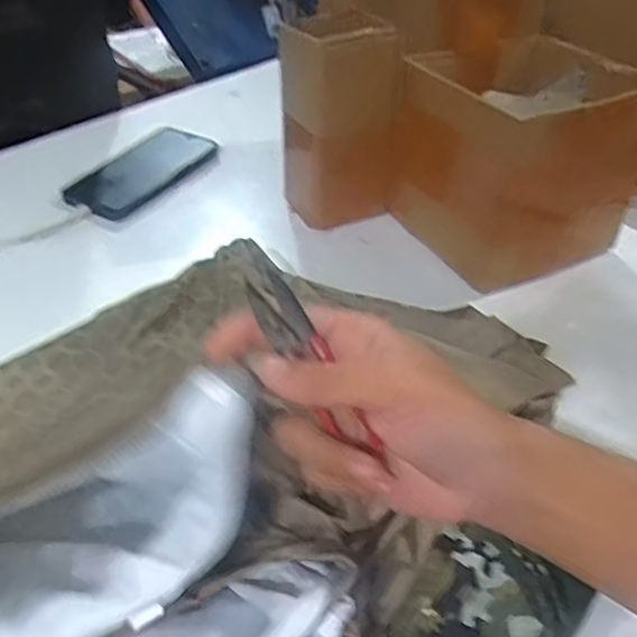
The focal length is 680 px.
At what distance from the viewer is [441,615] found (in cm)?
35.5

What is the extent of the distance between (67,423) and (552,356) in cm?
33.7

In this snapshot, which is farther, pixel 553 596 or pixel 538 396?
pixel 538 396

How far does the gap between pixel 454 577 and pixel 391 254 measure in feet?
1.099

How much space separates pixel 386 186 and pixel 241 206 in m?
0.184

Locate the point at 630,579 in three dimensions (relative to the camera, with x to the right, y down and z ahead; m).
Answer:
(0.145, 0.121, 0.315)

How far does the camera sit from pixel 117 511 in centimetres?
33.4

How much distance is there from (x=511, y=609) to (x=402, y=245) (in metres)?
0.359

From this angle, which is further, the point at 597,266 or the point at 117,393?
the point at 597,266

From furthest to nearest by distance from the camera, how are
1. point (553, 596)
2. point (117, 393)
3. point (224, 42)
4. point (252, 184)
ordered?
point (224, 42) > point (252, 184) > point (117, 393) > point (553, 596)

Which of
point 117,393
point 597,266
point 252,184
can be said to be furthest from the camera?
point 252,184

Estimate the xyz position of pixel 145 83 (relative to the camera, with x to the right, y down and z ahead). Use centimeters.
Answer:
(-30.3, -41.1, 119.1)

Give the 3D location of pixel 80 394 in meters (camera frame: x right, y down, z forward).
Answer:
(-0.158, 0.050, 0.452)

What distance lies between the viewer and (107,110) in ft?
2.707

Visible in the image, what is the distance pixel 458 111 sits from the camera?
524mm

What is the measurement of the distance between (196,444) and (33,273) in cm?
37.9

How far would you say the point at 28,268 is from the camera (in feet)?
1.968

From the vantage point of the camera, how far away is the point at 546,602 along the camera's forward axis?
33.6cm

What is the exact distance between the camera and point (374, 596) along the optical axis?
0.359 metres

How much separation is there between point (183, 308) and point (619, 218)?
1.368 feet

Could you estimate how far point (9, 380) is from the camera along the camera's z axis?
18.25 inches

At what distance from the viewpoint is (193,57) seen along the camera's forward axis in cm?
110.1

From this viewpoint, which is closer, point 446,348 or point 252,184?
point 446,348
